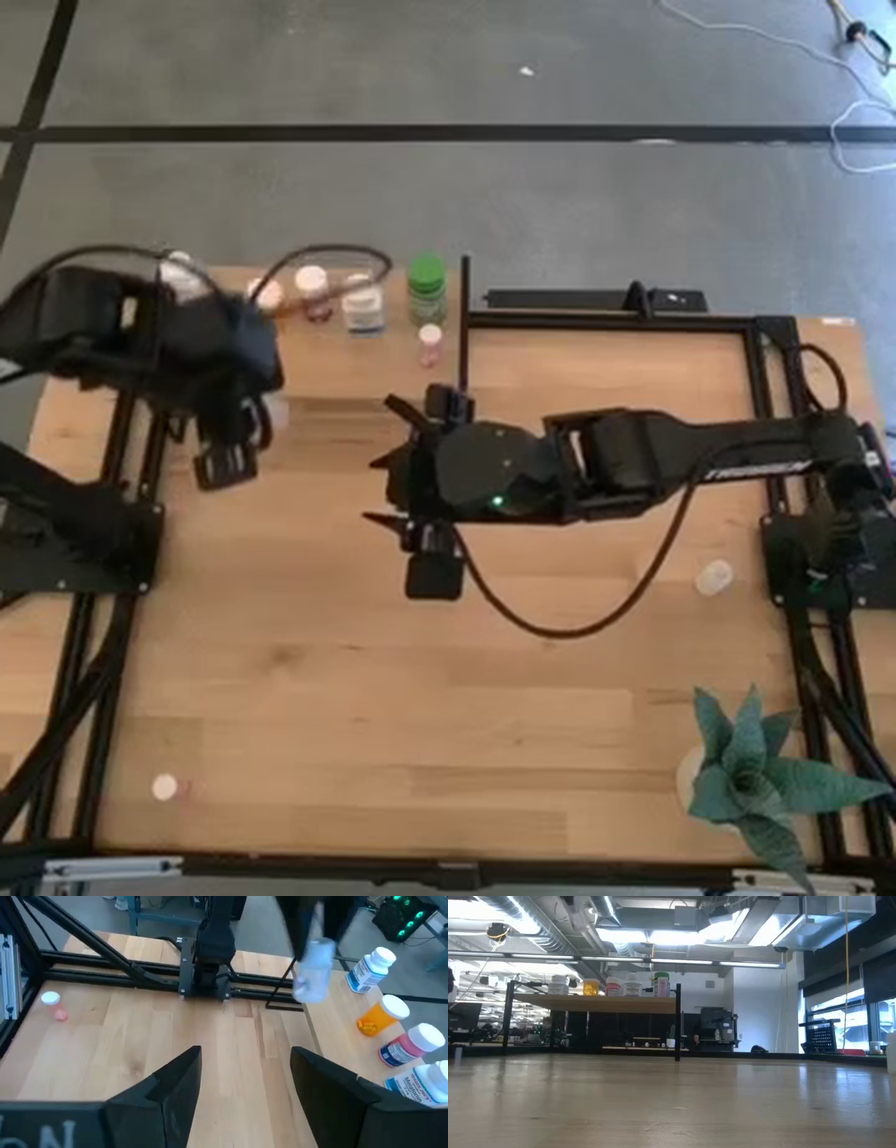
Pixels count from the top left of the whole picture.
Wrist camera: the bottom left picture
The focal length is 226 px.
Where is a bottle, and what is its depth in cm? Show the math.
Location: (307, 984)
Opposite edges: (308, 1002), (317, 939)
Apparent span = sqrt((317 - 308)^2 + (1002 - 939)^2) = 64 px
Real span ≈ 6.2 cm
Depth = focal length * real span / apparent span = 226 * 6.2 / 64 = 21.9 cm
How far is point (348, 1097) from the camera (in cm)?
6.3
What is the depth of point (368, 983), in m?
0.43
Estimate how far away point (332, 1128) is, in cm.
7.2
